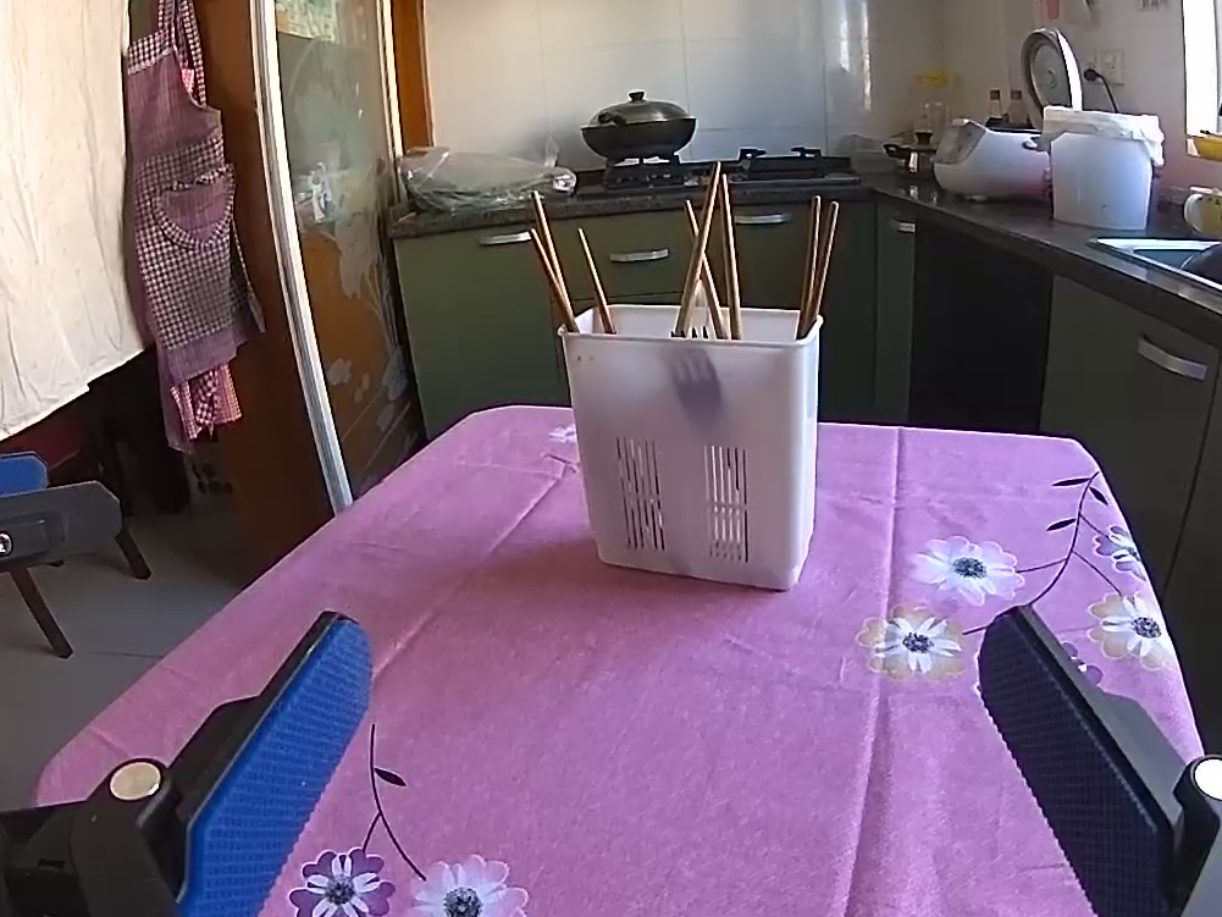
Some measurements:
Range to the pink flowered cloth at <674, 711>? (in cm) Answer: 35.8 centimetres
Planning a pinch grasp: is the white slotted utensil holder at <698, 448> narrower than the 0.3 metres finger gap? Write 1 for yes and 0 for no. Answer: 1
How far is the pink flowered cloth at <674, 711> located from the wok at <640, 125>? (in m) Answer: 1.839 metres
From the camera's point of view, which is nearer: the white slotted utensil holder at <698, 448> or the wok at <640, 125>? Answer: The white slotted utensil holder
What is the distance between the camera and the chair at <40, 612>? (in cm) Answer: 136.2 centimetres
